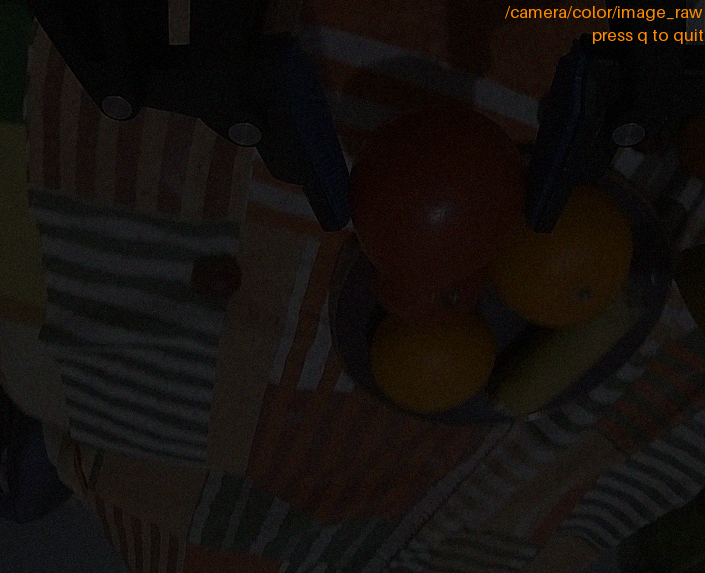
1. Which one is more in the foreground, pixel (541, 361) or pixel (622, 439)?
Depth-wise, of pixel (541, 361) and pixel (622, 439), the nearer is pixel (541, 361).
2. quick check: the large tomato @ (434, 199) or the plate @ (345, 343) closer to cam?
Between the plate @ (345, 343) and the large tomato @ (434, 199), the nearer to the camera turns out to be the large tomato.
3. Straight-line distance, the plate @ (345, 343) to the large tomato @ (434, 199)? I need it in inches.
Going straight from the plate @ (345, 343) to the large tomato @ (434, 199) covers 6.0 inches.
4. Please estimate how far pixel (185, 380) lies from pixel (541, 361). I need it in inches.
In the real scene, pixel (185, 380) and pixel (541, 361) are separated by 8.9 inches, point to point.
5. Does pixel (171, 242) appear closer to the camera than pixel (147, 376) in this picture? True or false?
true
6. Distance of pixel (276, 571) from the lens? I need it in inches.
In this image, the depth of pixel (276, 571) is roughly 18.1 inches.
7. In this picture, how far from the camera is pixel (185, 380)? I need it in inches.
From the lens, pixel (185, 380) is about 11.0 inches away.
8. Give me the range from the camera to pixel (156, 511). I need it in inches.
Relative to the camera, pixel (156, 511) sits at a depth of 16.0 inches.
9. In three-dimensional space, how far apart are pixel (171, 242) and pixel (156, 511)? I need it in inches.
In the real scene, pixel (171, 242) and pixel (156, 511) are separated by 13.2 inches, point to point.
